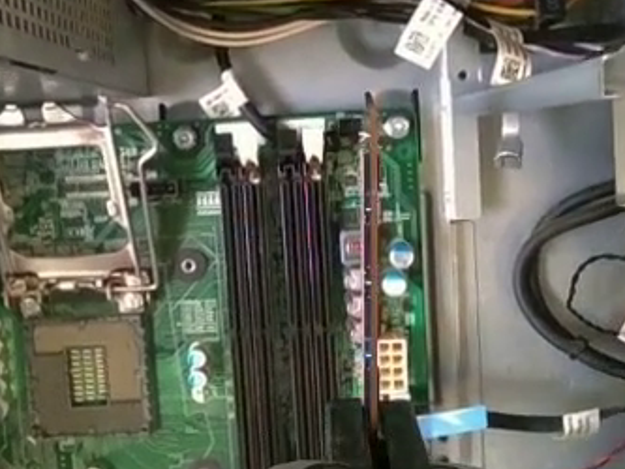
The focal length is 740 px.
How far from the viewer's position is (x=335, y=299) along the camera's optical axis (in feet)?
0.83

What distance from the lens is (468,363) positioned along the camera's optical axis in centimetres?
27.5

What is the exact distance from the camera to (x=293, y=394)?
0.844ft

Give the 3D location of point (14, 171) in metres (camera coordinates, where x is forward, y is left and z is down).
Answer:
(0.253, 0.102, -0.022)

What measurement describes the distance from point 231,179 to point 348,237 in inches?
1.70

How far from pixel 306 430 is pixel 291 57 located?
0.424 ft

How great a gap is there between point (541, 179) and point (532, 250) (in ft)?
0.09

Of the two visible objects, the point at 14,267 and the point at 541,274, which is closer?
the point at 14,267

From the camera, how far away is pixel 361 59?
10.14 inches

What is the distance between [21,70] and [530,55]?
147 mm

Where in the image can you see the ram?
[374,280]

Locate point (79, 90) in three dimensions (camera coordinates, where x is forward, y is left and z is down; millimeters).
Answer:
(203, 64, -40)

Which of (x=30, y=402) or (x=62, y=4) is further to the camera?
(x=30, y=402)

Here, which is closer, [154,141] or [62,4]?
[62,4]

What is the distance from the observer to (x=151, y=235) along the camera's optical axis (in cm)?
24.9

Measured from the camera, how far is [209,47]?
25.6 centimetres

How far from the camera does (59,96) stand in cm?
21.1

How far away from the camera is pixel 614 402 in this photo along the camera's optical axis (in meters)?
0.28
